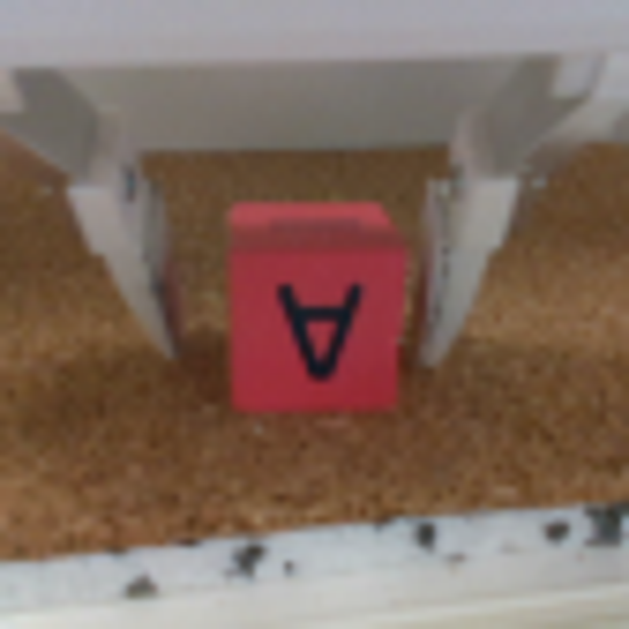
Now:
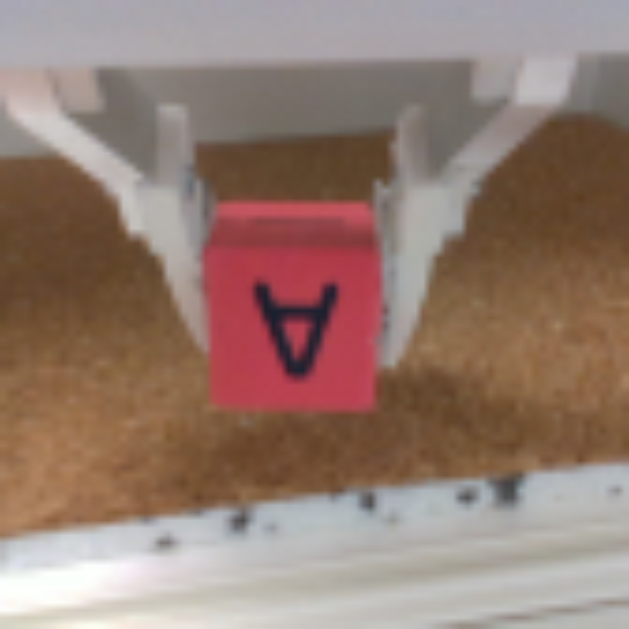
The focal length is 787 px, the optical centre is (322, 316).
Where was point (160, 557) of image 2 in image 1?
[136, 604]
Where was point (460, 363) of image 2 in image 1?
[524, 366]
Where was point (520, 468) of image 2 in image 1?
[627, 492]
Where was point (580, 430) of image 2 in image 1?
out of view
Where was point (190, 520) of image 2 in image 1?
[181, 552]
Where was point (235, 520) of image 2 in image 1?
[244, 554]
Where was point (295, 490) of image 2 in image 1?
[329, 513]
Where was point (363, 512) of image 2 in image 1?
[418, 547]
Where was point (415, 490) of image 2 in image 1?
[488, 519]
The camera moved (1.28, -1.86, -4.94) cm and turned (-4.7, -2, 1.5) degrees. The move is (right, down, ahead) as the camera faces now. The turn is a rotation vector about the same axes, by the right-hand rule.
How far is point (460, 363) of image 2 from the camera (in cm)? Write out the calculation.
Match in image 1: (524, 366)
Lens distortion: small
Corrected for the turn = (524, 366) rotated by (4.7, 2, -1.5) degrees = (554, 296)
Shift in x = 554 − 460 = 94 px
Pixels from centre = 554 − 322 = 232 px
Depth = (focal length × move right − pixels from centre × move ahead) / shift = (787 × 1.28 − 232 × (-4.94)) / 94 = (1007.36 − (-1146.08)) / 94 = 2153.44 / 94 = 22.9 cm
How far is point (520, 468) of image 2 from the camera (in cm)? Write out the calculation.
Match in image 1: (627, 492)
Lens distortion: small
Corrected for the turn = (627, 492) rotated by (4.7, 2, -1.5) degrees = (658, 419)
Shift in x = 658 − 520 = 138 px
Pixels from centre = 658 − 322 = 336 px
Depth = (focal length × move right − pixels from centre × move ahead) / shift = (787 × 1.28 − 336 × (-4.94)) / 138 = (1007.36 − (-1659.84)) / 138 = 2667.2 / 138 = 19.3 cm
